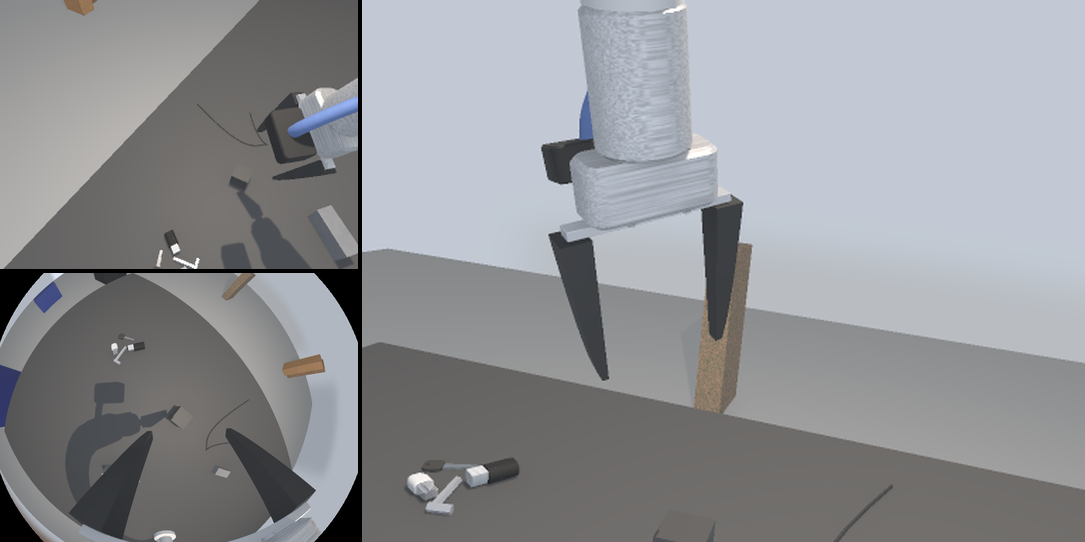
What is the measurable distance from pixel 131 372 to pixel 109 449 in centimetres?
19.8

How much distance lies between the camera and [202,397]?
0.31 metres

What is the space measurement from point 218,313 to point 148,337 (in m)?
1.83

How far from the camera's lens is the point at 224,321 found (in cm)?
139.4

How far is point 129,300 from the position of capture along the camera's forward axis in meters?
0.25

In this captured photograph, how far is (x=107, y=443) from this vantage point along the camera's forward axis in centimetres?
24.7

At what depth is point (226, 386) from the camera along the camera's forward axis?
13.20 inches

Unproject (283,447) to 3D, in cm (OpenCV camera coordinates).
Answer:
(58.8, 22.5, 45.7)

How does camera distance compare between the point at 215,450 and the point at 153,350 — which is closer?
the point at 153,350

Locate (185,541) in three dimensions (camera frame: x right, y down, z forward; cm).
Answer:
(3.1, 64.9, 30.6)

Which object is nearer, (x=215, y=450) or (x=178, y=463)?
(x=178, y=463)

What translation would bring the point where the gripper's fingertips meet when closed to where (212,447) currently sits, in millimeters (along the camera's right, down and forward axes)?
(85, 87, 203)

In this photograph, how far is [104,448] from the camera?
0.803ft

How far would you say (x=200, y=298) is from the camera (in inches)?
50.99

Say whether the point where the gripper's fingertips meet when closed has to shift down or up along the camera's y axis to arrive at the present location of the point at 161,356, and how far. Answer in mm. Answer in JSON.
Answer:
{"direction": "up", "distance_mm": 159}

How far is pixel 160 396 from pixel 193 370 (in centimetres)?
11.2

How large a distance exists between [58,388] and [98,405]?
152 mm

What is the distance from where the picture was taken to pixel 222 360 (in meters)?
0.33

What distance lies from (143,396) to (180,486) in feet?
0.90

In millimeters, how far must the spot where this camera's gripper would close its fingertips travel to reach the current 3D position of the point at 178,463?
215

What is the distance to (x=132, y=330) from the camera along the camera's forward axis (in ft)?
0.85

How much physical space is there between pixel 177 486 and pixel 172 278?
2.61 metres

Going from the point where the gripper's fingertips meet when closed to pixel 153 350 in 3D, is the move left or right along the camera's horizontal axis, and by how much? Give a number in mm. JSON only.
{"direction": "left", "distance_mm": 76}

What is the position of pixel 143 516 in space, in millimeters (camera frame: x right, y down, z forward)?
(-119, 366, 264)

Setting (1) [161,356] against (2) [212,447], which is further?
(2) [212,447]
